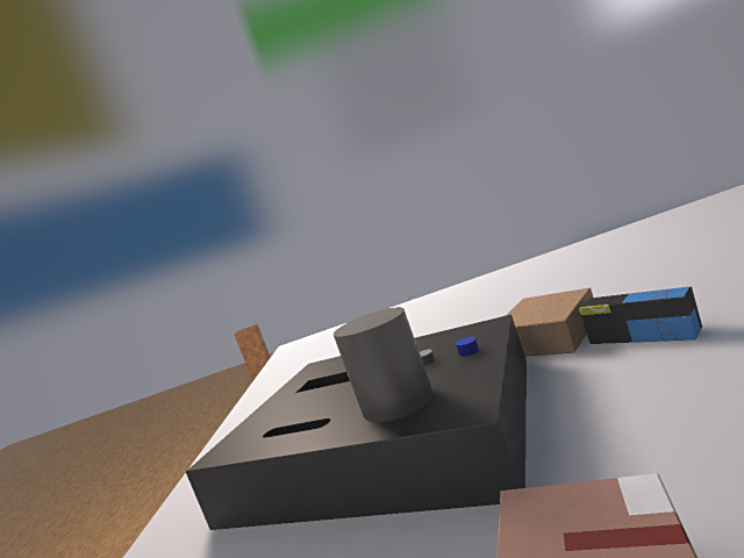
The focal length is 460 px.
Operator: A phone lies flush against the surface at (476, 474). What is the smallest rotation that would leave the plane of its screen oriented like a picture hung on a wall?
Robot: 0°.
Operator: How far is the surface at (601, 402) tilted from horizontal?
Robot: 0°.
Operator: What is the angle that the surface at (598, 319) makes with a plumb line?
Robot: 0°.
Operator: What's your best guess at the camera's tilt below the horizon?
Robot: 6°.
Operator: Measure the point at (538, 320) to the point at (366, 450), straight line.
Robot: 20.7 centimetres.
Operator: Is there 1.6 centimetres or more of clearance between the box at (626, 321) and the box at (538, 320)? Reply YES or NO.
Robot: NO.
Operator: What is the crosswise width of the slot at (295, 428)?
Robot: 1.3 centimetres.
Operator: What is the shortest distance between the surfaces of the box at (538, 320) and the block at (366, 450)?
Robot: 1.0 centimetres.
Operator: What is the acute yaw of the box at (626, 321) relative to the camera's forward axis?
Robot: 42°.
